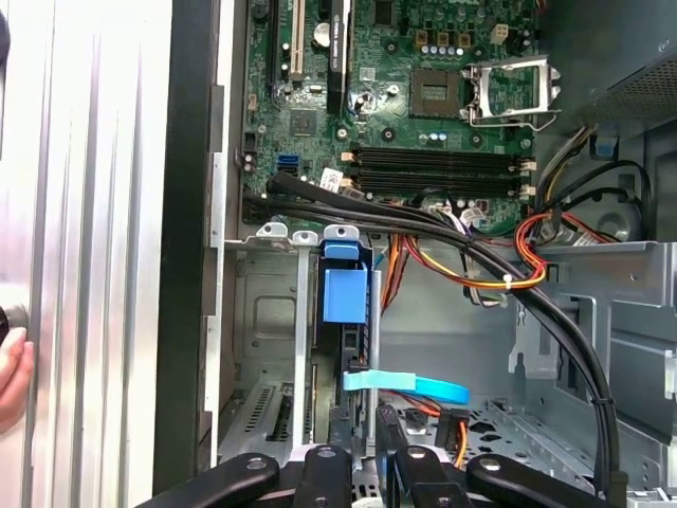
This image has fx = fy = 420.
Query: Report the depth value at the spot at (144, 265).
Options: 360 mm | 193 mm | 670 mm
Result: 360 mm
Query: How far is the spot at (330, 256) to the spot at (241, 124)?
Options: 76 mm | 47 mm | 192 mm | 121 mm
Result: 192 mm
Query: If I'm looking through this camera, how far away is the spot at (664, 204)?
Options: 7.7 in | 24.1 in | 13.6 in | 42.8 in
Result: 13.6 in
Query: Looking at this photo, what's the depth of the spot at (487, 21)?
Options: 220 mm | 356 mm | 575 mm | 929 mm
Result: 356 mm
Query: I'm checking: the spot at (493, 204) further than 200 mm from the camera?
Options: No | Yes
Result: Yes
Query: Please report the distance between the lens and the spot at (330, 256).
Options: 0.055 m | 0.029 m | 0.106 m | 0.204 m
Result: 0.204 m
